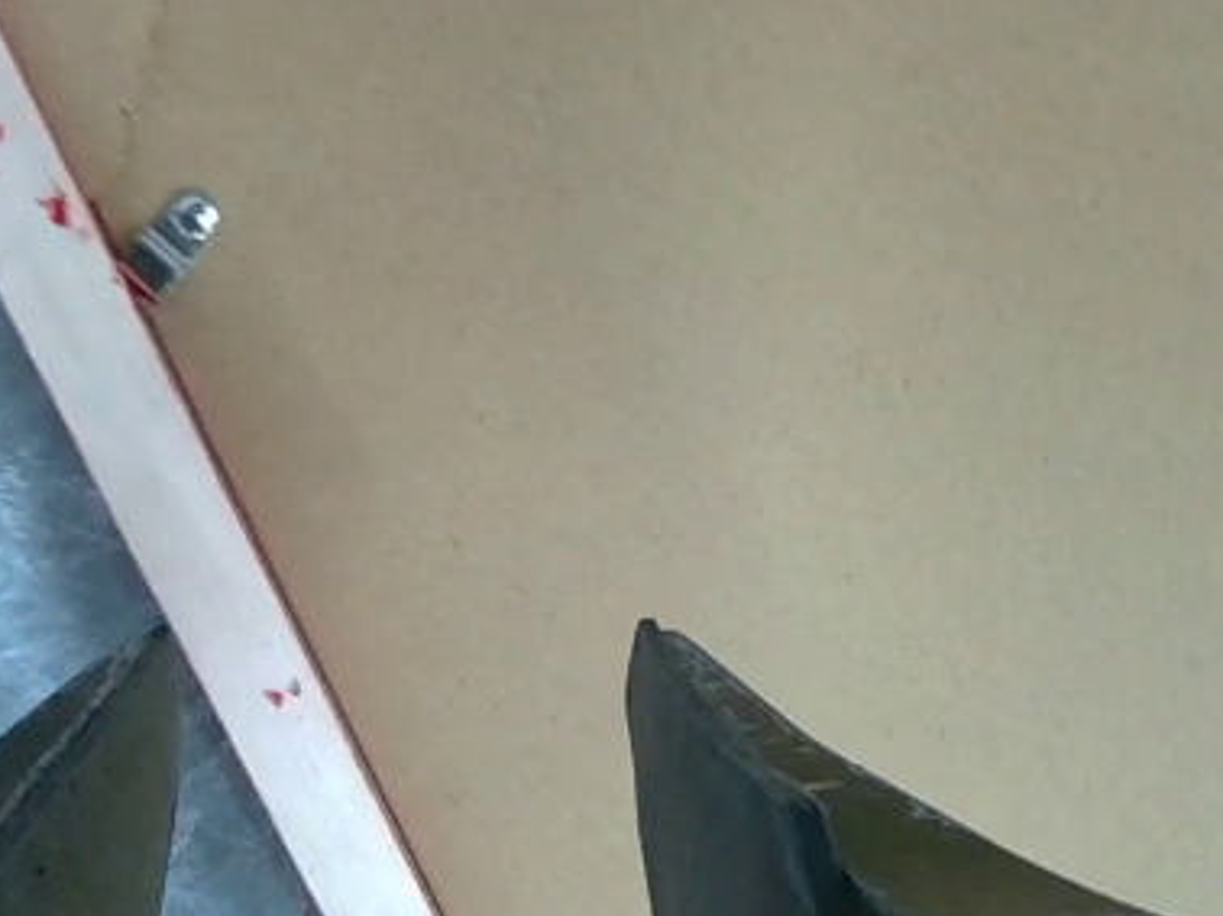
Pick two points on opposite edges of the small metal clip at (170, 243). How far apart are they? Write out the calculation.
Real span ≈ 1.6 cm
Edge pixels: (133, 287), (209, 199)
Span in the image = √((209 - 133)² + (287 - 199)²) = 116 px
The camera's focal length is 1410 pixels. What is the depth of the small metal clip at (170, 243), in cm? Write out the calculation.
Distance from the camera = focal length × real span / span in the image = 1410 × 1.6 / 116 = 19.4 cm
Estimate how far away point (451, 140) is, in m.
0.200
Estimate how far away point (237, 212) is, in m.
0.198
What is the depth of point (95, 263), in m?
0.189
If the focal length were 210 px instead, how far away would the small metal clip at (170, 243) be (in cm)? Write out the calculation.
Distance from the camera = focal length × real span / span in the image = 210 × 1.6 / 116 = 2.9 cm
